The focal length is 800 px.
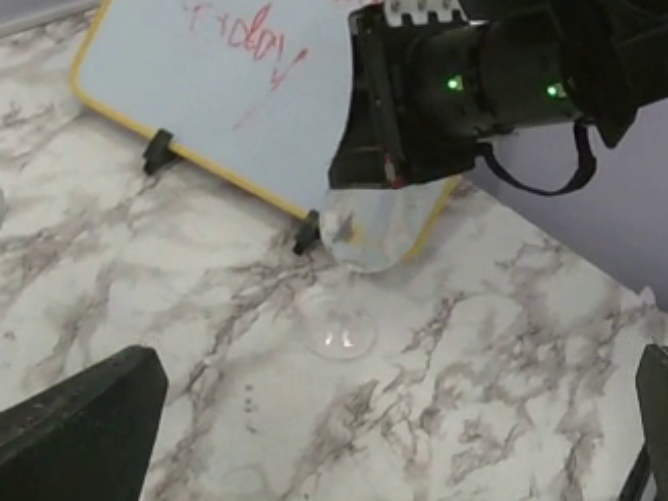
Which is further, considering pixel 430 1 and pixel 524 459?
pixel 524 459

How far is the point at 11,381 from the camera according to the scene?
55.4 cm

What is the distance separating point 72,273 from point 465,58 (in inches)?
14.74

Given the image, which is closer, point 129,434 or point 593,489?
point 129,434

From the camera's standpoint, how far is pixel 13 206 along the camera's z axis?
66.3 centimetres

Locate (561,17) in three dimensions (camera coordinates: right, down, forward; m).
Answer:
(0.099, -0.102, 0.339)

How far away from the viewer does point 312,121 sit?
702 mm

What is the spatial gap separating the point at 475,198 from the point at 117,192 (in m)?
0.354

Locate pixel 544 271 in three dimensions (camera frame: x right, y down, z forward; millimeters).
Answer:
(210, 21, 776)

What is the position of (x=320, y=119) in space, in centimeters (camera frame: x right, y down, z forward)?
(-1.0, -11.3, 70.0)

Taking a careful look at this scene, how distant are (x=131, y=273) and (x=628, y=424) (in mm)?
431

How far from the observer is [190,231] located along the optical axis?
694 millimetres

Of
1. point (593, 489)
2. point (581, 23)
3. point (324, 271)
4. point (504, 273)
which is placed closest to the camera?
point (581, 23)

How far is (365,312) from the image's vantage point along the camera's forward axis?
0.677 meters

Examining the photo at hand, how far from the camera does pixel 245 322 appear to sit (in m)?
0.638

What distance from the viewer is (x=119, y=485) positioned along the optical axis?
133mm

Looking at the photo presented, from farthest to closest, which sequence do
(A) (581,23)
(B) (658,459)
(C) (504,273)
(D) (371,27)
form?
(C) (504,273) > (D) (371,27) > (A) (581,23) > (B) (658,459)

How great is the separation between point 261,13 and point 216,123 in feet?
0.338

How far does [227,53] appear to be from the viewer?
71.6cm

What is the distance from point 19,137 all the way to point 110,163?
7.7 cm

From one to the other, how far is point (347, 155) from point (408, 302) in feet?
0.758

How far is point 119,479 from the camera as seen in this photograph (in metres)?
0.133

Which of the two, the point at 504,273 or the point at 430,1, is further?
the point at 504,273
